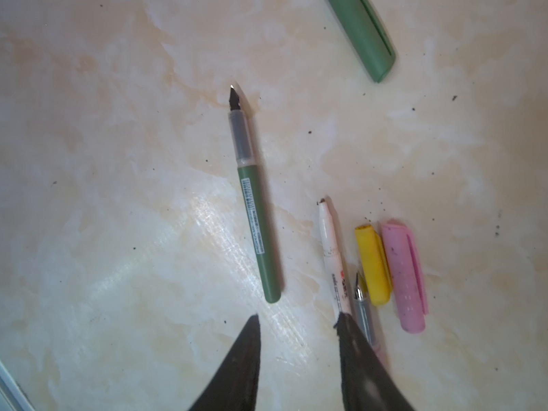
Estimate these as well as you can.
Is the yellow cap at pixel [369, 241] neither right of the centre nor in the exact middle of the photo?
no
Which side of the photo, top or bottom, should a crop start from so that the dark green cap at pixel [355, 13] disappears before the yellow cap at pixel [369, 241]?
top
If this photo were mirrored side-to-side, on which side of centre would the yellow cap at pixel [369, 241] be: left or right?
left
